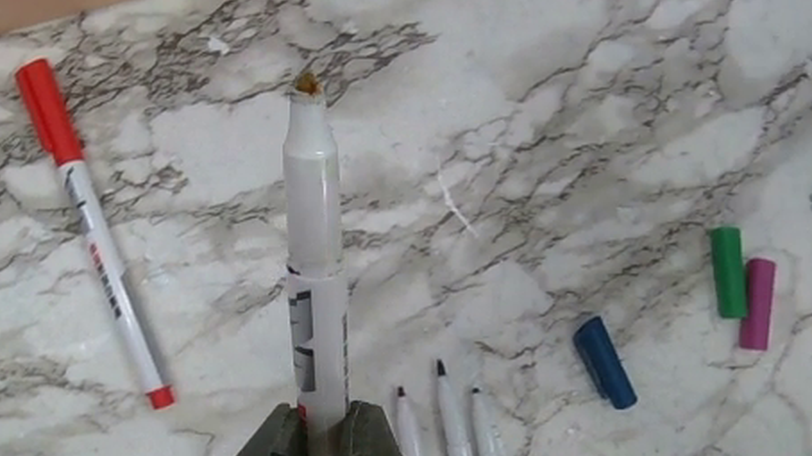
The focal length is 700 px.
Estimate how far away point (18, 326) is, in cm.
27.0
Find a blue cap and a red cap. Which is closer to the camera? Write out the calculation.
Blue cap: pixel (592, 340), depth ≈ 30.3 cm
Red cap: pixel (40, 92), depth ≈ 26.1 cm
Compare the depths: 26.1 < 30.3
Closer to the camera: red cap
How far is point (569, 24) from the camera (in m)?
0.31
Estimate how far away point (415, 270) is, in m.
0.30
